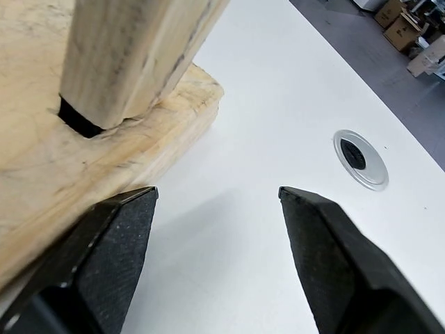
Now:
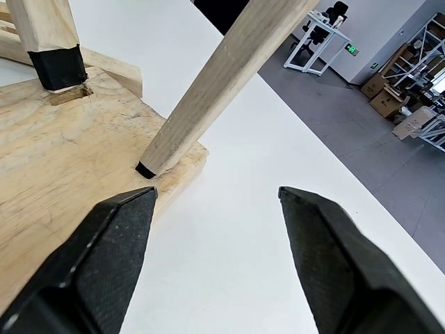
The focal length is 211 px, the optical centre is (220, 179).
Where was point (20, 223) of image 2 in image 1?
out of view
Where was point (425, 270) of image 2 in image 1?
out of view
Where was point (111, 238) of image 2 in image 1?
on the gripper
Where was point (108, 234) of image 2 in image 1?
on the gripper
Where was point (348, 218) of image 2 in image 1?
on the gripper
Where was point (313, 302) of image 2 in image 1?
on the gripper
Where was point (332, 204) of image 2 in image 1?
on the gripper
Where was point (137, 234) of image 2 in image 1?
on the gripper
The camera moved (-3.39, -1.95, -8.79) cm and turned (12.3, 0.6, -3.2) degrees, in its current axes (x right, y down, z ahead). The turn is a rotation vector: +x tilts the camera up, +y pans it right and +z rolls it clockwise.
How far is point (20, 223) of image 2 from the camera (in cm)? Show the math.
In image 1: out of view, so can't triangulate
Depth ≈ 10.7 cm
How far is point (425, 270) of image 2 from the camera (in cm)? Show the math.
In image 1: out of view, so can't triangulate
Depth ≈ 28.7 cm
